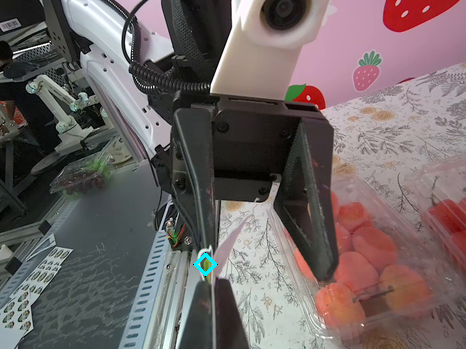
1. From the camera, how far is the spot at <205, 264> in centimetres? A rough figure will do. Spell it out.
eight centimetres
